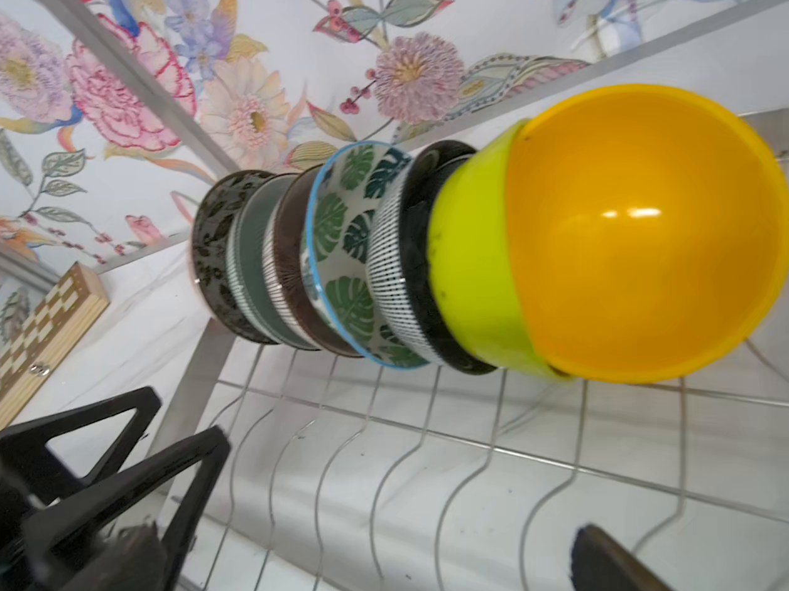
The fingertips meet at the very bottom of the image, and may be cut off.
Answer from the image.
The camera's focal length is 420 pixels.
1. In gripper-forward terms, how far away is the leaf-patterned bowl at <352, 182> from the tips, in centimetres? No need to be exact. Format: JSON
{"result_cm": 15}
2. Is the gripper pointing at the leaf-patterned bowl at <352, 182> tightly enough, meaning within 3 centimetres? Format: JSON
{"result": false}
